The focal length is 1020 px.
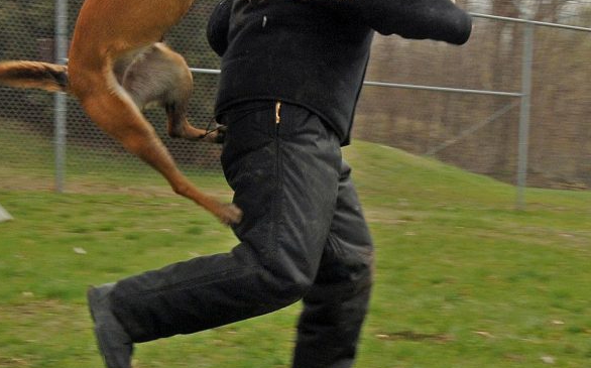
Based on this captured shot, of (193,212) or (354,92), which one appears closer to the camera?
(354,92)

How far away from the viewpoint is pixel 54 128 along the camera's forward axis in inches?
376

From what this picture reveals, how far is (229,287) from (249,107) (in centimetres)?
61

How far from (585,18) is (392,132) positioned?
16.1 ft

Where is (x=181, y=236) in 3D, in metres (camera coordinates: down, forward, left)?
(0.41, 7.98, 0.90)

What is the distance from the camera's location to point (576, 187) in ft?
42.8

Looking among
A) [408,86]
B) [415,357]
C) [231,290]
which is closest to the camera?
[231,290]

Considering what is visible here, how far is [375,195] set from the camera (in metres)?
11.2

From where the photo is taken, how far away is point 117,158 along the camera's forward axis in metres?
10.0

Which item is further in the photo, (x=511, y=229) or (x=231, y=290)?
(x=511, y=229)

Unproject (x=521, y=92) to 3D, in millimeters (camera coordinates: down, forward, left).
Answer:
(-1025, 11363, -2530)

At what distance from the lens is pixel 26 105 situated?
9.50 m

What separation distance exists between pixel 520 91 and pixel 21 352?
793 centimetres

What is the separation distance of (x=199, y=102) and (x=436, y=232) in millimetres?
2839

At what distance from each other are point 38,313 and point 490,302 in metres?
2.75

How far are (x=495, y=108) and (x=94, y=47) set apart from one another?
867cm

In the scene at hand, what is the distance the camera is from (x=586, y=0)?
15.7 metres

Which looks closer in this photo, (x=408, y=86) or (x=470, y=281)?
(x=470, y=281)

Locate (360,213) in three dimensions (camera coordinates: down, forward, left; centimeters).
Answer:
(11, 377, -24)

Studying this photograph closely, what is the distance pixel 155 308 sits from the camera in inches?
131

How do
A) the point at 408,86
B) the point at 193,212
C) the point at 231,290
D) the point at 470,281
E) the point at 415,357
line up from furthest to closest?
the point at 408,86 → the point at 193,212 → the point at 470,281 → the point at 415,357 → the point at 231,290

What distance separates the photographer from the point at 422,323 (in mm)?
5791

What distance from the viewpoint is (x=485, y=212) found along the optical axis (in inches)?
435
